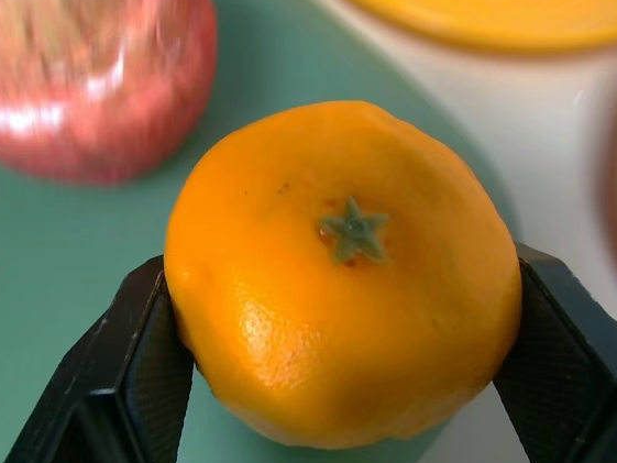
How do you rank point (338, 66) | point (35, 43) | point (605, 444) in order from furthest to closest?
1. point (338, 66)
2. point (35, 43)
3. point (605, 444)

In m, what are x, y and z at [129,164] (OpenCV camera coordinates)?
(-0.048, -0.018, 0.114)

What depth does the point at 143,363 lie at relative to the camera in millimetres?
62

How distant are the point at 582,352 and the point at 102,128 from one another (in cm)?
10.2

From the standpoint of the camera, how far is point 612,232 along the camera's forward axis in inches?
5.77

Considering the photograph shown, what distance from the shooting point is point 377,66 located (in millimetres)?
167

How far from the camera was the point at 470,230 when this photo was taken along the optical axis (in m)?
0.07

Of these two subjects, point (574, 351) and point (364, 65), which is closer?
point (574, 351)

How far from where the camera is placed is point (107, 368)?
59mm

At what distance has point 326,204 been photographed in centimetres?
6.8

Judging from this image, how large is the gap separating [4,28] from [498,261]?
0.11 m

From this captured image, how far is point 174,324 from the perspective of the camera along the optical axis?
0.07m

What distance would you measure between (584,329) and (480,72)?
0.13 meters

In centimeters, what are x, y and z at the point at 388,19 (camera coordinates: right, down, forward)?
(3.3, -8.6, 17.7)

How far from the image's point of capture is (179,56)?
99 millimetres

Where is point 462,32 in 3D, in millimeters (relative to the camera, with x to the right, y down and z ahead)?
(61, -79, 174)

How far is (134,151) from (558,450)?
107 mm

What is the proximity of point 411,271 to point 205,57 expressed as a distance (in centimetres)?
7.6

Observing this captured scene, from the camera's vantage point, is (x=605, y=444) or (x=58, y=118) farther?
(x=58, y=118)

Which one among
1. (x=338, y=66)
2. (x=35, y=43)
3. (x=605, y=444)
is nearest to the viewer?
(x=605, y=444)

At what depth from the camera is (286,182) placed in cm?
7.0

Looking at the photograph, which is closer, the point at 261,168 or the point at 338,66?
the point at 261,168

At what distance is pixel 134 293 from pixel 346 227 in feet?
0.12
